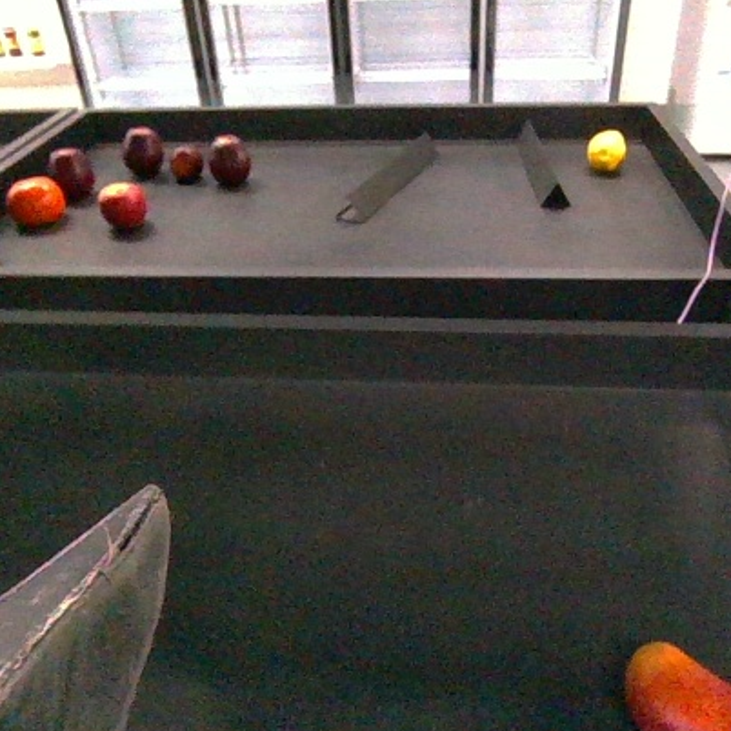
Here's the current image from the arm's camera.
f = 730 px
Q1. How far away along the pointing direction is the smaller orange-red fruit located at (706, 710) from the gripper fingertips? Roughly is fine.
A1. Approximately 20cm.

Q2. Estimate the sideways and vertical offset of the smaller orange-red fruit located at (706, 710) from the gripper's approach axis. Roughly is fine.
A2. 18cm right, 35cm down.

